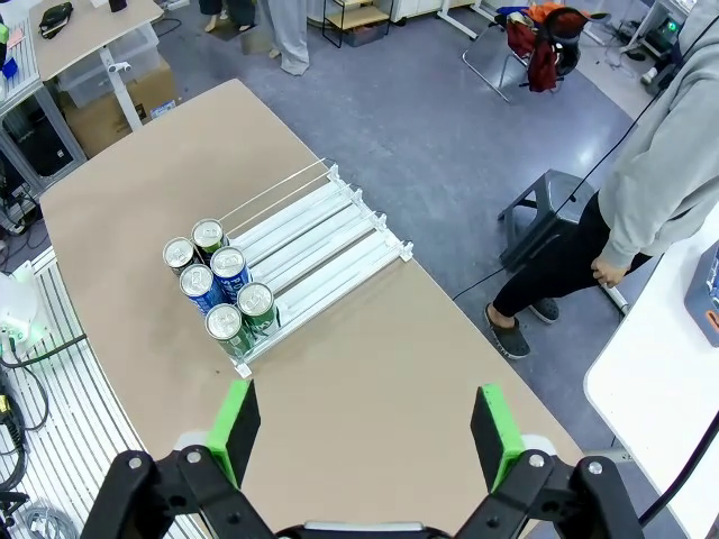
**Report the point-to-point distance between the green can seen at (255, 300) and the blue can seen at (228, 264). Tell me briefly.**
Around 7.1 cm.

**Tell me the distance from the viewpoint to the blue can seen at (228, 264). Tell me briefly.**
Close to 57.2 cm.

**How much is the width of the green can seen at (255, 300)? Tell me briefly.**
Roughly 4.6 cm.

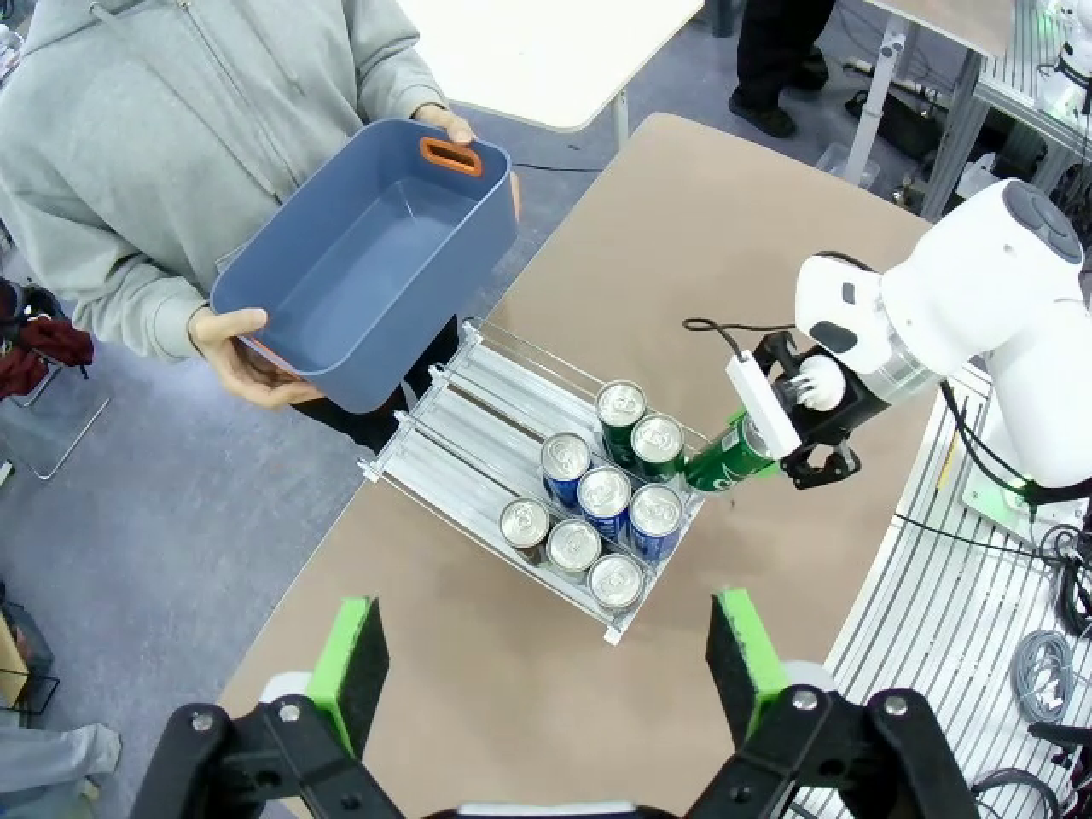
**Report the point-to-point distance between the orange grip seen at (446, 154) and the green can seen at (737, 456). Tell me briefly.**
Around 41.3 cm.

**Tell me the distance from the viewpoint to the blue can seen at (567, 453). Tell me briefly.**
Close to 60.0 cm.

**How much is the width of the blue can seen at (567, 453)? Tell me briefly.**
Roughly 4.1 cm.

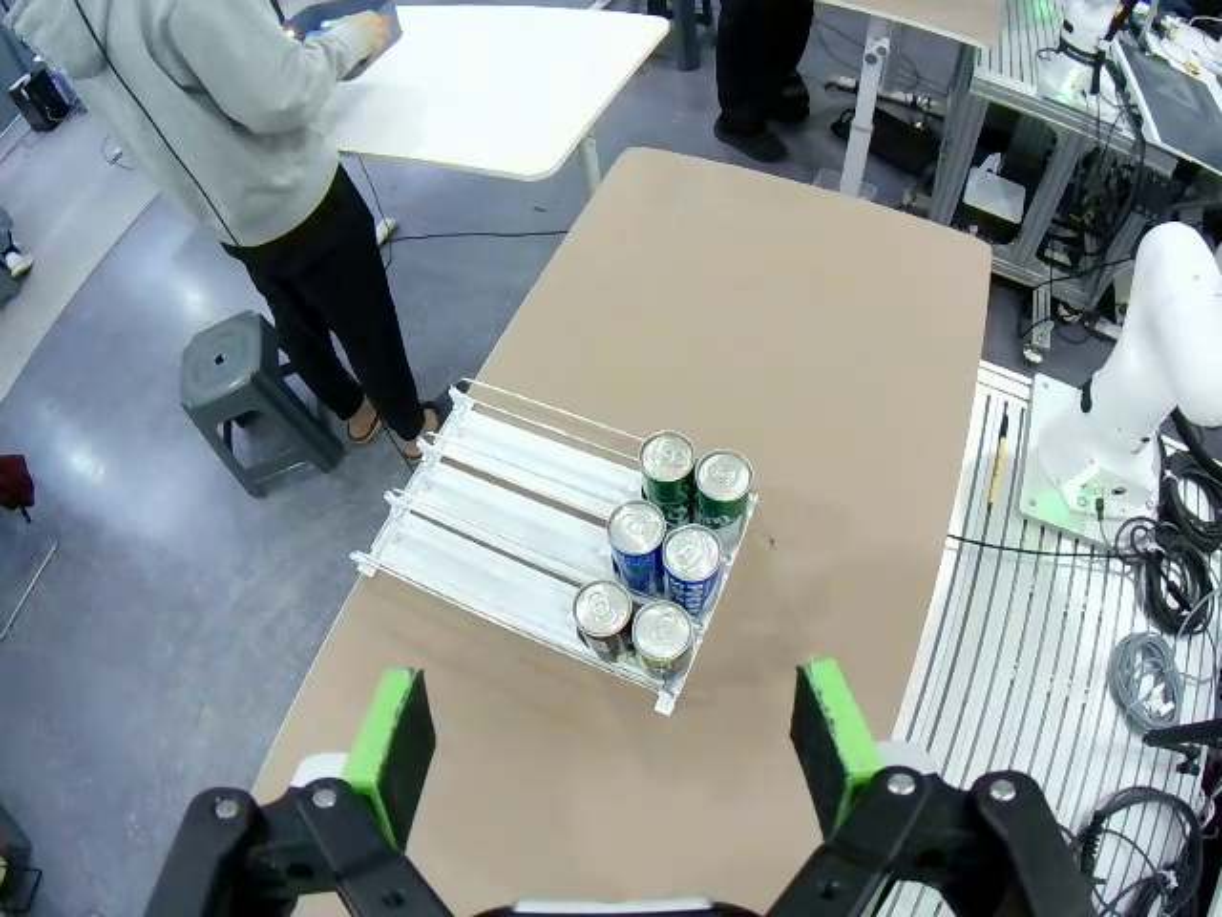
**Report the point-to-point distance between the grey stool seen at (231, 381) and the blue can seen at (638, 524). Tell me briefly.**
Around 136.3 cm.

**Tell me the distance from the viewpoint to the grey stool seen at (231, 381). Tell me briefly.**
Close to 151.3 cm.

